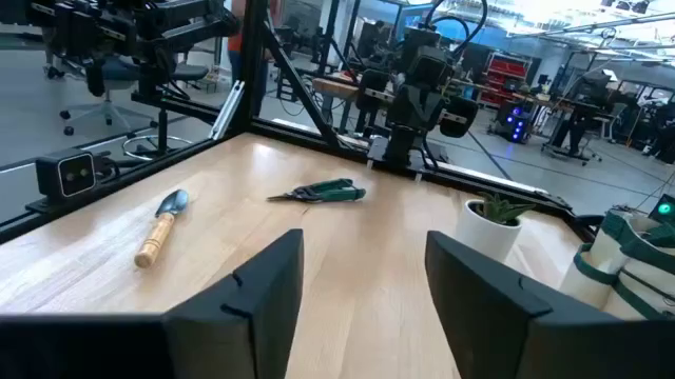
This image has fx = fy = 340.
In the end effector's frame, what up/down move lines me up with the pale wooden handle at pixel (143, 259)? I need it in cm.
11.3 centimetres down
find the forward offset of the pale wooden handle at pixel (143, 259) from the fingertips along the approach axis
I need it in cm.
16.9 centimetres
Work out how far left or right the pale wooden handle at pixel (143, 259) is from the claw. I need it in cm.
18.5 centimetres to the left
